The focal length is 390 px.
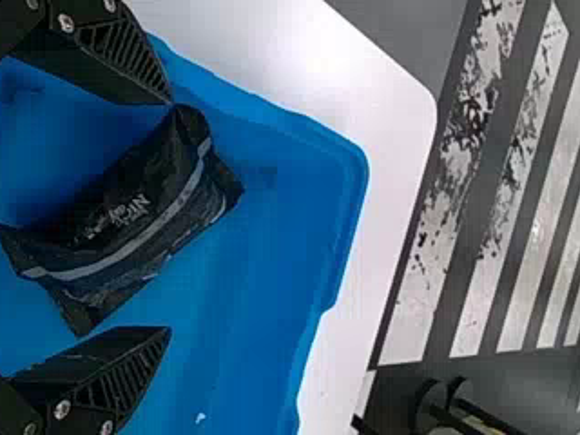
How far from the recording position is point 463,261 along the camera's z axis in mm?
2182

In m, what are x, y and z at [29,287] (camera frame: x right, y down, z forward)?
(-0.149, 0.040, 0.234)

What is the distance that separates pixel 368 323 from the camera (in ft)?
1.45

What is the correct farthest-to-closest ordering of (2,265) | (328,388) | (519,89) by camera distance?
(519,89) → (328,388) → (2,265)

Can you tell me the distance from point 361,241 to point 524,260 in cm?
291.5

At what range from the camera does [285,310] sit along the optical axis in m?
0.30

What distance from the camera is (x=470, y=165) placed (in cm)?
202.6

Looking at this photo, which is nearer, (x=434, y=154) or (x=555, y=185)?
(x=434, y=154)

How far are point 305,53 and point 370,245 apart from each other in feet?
0.67

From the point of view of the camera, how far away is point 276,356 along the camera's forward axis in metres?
0.30

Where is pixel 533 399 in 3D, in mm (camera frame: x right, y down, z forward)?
(2342, 1755, 3602)

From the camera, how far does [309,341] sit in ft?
0.95

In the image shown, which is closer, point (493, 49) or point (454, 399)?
point (493, 49)

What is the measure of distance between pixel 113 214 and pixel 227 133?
85 mm

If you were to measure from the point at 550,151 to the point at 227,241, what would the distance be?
10.224ft

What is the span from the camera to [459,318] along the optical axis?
2283 mm

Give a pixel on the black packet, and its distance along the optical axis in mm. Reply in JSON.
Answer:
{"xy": [124, 214], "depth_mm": 214}

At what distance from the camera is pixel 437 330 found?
214.1 centimetres
